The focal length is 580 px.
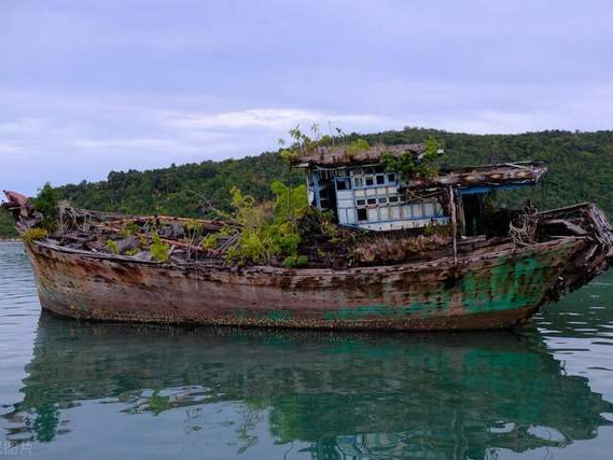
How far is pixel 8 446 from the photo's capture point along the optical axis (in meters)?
8.33

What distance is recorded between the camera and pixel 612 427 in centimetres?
831

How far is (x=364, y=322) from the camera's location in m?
14.3

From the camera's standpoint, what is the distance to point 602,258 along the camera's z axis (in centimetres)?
1328

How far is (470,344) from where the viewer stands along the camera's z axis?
13169mm

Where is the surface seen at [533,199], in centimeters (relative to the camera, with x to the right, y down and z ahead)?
(2085, -277, 5271)

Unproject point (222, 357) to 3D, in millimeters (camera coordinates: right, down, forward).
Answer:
(-1844, 2792, 12734)

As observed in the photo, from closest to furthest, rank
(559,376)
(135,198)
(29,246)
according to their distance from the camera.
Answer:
(559,376) < (29,246) < (135,198)

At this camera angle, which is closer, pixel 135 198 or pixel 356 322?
pixel 356 322

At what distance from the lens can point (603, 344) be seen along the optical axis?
12965 mm

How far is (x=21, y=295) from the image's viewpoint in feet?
79.0

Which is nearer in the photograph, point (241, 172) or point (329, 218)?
point (329, 218)

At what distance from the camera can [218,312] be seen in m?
15.4

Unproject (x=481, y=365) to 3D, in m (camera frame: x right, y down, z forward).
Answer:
(3.50, 2.72, 11.53)

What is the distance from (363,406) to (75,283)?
423 inches

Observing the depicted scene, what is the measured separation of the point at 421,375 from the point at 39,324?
1183 cm

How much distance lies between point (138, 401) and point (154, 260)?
6090 mm

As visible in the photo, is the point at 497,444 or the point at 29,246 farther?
the point at 29,246

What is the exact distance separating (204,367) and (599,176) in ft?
202

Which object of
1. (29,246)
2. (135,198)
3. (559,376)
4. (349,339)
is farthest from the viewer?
(135,198)

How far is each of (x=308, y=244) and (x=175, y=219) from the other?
5690mm

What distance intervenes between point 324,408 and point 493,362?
13.9ft

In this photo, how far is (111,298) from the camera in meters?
16.4
